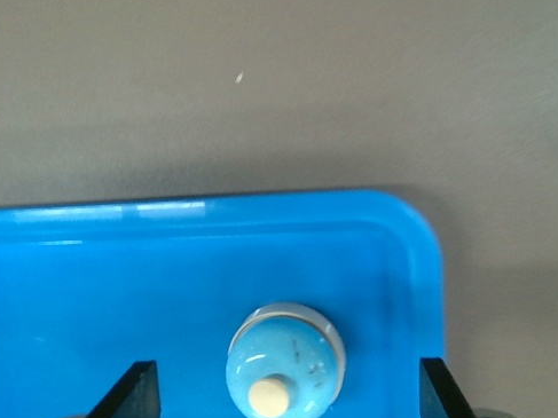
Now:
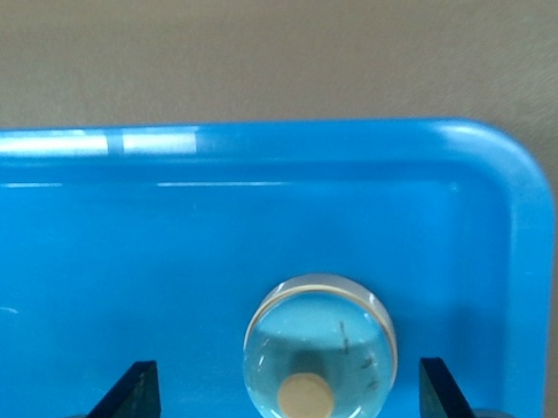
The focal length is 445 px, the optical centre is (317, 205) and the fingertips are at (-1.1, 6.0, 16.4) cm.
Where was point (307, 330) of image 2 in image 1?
[270, 346]
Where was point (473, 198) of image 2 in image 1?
[388, 244]
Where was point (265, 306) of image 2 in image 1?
[242, 328]
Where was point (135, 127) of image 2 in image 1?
[142, 200]
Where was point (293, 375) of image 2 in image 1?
[260, 379]
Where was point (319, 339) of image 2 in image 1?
[278, 353]
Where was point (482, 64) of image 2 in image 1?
[392, 145]
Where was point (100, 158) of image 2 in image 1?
[115, 222]
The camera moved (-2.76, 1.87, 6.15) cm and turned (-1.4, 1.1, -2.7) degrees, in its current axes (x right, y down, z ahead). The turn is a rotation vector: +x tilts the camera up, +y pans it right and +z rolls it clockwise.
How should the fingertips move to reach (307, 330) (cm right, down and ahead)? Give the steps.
Same point in image 1: (270, 346)
Lens distortion: small
Without the rotation = (270, 346) rotated by (1.4, -1.1, 2.7) degrees = (255, 332)
Parallax in x = 255 - 307 = -52 px
Pixels from centre = 255 - 317 = -62 px
Depth = (focal length * move right - pixels from centre * move ahead) / parallax = (445 * (-2.76) - (-62) * 6.15) / (-52) = (-1228.2 - (-381.3)) / (-52) = -846.9 / (-52) = 16.3 cm
Right of the camera = (x - centre x) * depth / focal length = (307 - 317) * 16.3 / 445 = -0.4 cm
Down from the camera = (y - centre y) * depth / focal length = (330 - 205) * 16.3 / 445 = 4.6 cm
From the fingertips = (right, down, depth) - fingertips = (-0.4, 4.6, 16.3) - (-1.1, 6.0, 16.4) = (0.7, -1.4, -0.1) cm
Between the fingers? maybe
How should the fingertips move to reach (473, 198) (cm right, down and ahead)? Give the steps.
Same point in image 1: (388, 244)
Lens distortion: small
Without the rotation = (388, 244) rotated by (1.4, -1.1, 2.7) degrees = (377, 236)
Parallax in x = 377 - 473 = -96 px
Pixels from centre = 377 - 317 = 60 px
Depth = (focal length * move right - pixels from centre * move ahead) / parallax = (445 * (-2.76) - 60 * 6.15) / (-96) = (-1228.2 - 369) / (-96) = -1597.2 / (-96) = 16.6 cm
Right of the camera = (x - centre x) * depth / focal length = (473 - 317) * 16.6 / 445 = 5.8 cm
Down from the camera = (y - centre y) * depth / focal length = (198 - 205) * 16.6 / 445 = -0.3 cm
From the fingertips = (right, down, depth) - fingertips = (5.8, -0.3, 16.6) - (-1.1, 6.0, 16.4) = (6.9, -6.3, 0.2) cm
Between the fingers? no
